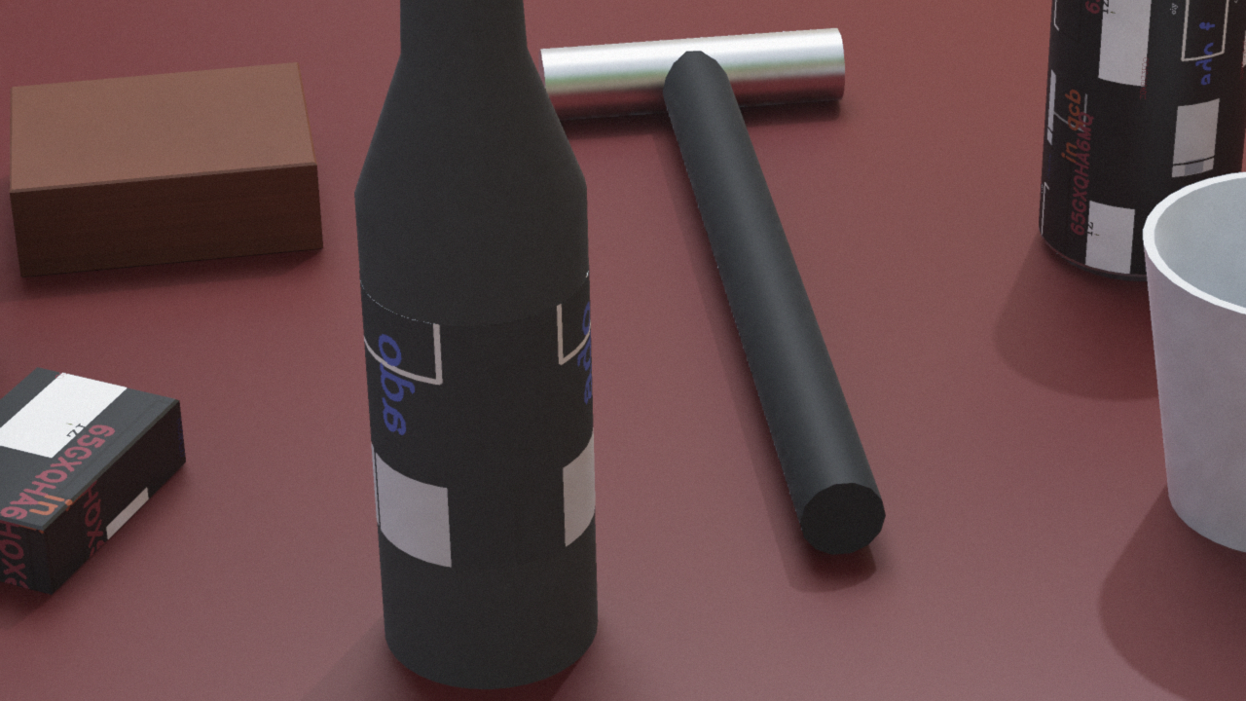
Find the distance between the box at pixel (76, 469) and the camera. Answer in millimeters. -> Depth: 895 mm.
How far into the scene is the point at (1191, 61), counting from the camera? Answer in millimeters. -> Depth: 981 mm.
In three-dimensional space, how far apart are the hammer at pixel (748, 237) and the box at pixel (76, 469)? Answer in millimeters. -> roughly 238 mm
